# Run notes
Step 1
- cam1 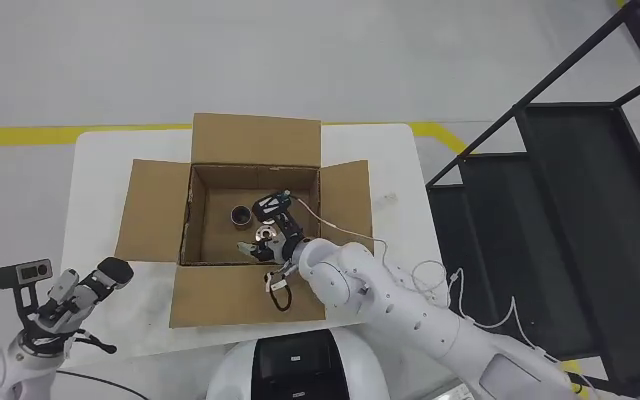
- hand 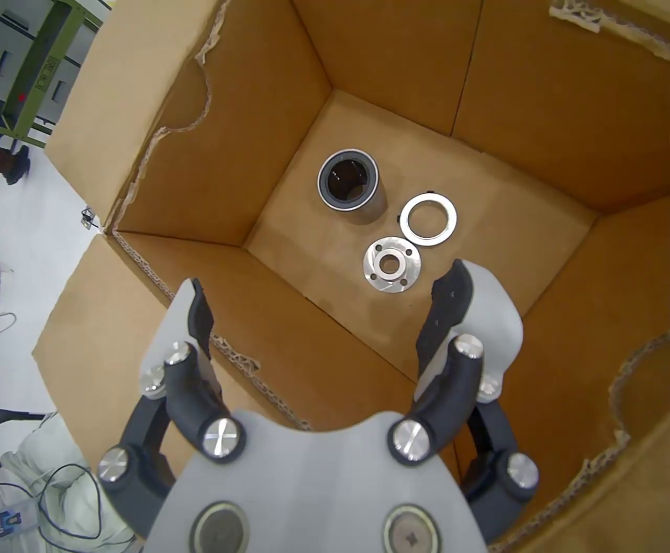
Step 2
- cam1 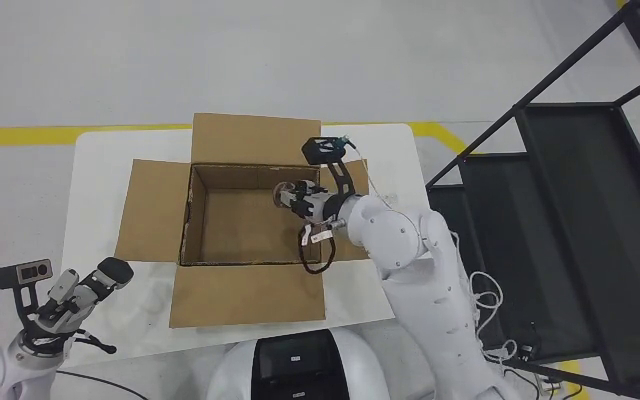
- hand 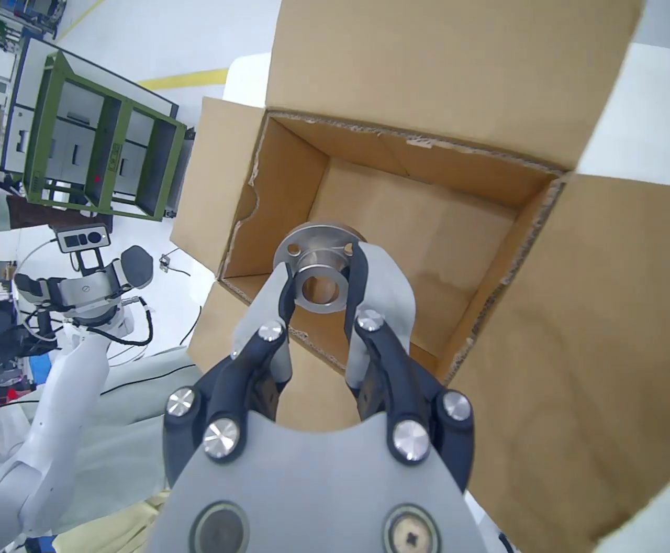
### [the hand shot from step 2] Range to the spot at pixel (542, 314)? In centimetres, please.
approximately 15.4 centimetres

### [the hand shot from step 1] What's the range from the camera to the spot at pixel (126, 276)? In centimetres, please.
approximately 16.5 centimetres

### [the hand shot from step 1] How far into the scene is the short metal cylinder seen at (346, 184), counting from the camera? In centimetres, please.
approximately 23.5 centimetres

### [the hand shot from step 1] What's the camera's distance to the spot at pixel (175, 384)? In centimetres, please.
approximately 7.0 centimetres

